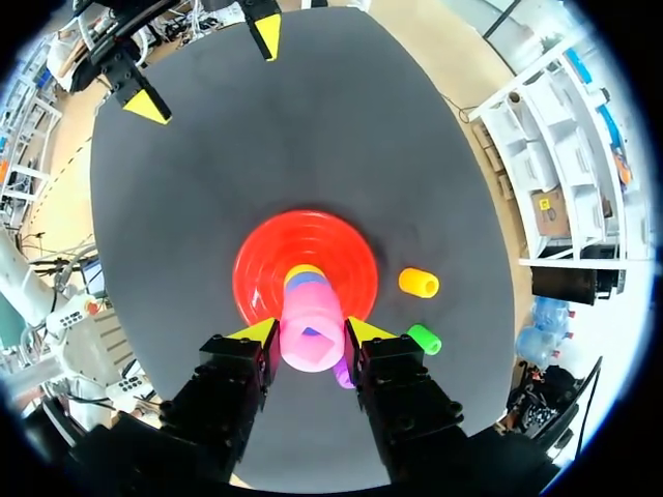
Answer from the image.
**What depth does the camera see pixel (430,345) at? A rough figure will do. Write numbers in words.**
Twenty-two centimetres

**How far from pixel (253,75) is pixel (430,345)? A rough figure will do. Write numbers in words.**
Forty-six centimetres

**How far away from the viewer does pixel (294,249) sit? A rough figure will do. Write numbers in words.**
Twenty-four centimetres

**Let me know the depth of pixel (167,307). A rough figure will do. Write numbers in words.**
Twenty-four centimetres

